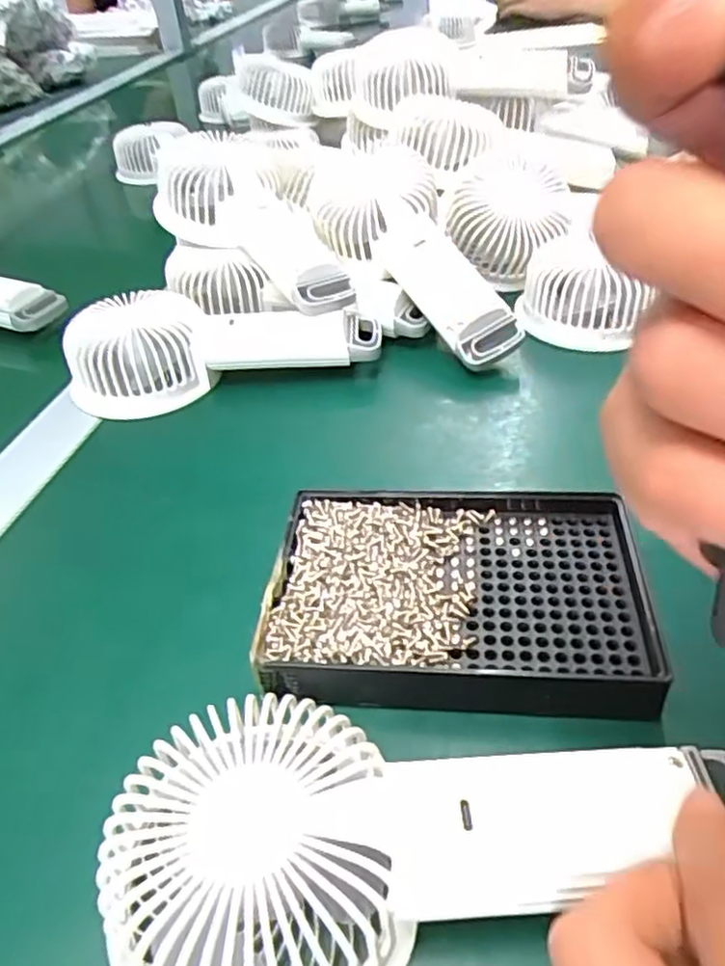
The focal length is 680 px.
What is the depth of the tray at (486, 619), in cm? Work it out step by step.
Opposite edges: (251, 648), (669, 664)
Actual size ≈ 16.1 cm
Apparent size = √((669 - 251)² + (664 - 648)²) = 418 px
Depth = focal length · actual size / apparent size = 680 · 16.1 / 418 = 26.2 cm
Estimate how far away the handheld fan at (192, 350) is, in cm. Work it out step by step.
Opposite edges: (68, 389), (380, 326)
Actual size ≈ 18.8 cm
Apparent size = √((380 - 68)² + (389 - 326)²) = 318 px
Depth = focal length · actual size / apparent size = 680 · 18.8 / 318 = 40.2 cm
